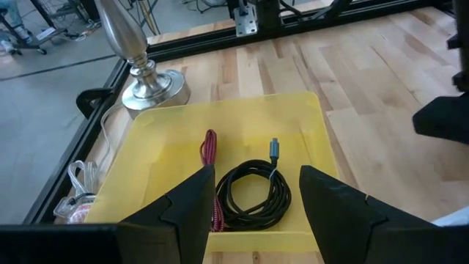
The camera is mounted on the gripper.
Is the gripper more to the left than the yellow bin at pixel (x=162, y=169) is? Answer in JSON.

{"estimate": false}

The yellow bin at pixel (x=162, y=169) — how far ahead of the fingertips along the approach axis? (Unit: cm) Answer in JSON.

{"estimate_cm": 24}

